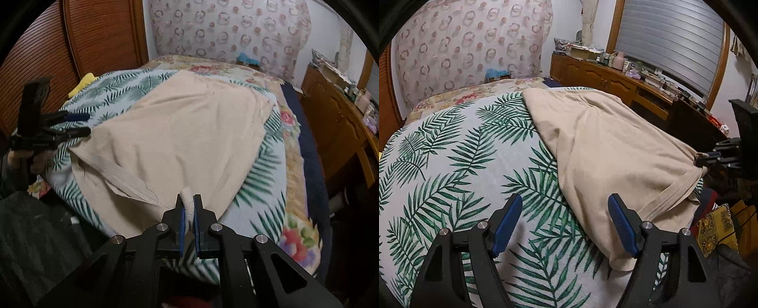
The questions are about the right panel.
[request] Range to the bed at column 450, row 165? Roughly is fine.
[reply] 15 centimeters
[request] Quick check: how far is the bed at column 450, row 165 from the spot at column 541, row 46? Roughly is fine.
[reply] 220 centimeters
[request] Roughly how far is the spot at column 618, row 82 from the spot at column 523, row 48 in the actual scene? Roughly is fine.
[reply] 136 centimeters
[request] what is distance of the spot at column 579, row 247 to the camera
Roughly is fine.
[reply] 12 centimeters
